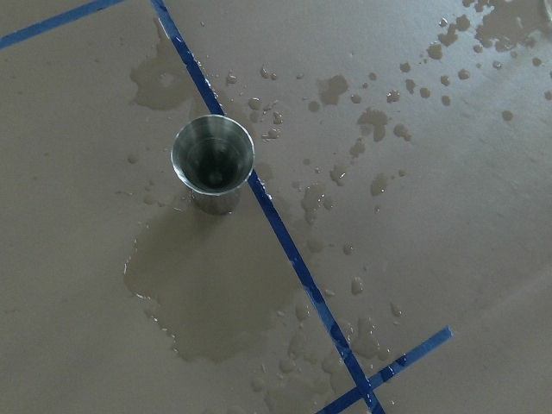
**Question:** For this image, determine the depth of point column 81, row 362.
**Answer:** Somewhere near 31.2 centimetres.

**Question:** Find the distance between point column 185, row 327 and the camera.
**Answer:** Point column 185, row 327 sits about 32.6 centimetres away.

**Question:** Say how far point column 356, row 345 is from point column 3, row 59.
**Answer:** I'd say 38.4 centimetres.

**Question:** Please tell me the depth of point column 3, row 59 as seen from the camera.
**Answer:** Its depth is about 33.4 centimetres.

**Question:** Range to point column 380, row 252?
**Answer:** It's 35.7 centimetres away.

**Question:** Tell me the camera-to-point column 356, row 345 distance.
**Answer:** It's roughly 34.3 centimetres from the lens.

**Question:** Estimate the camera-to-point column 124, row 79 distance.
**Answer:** Approximately 34.6 centimetres.

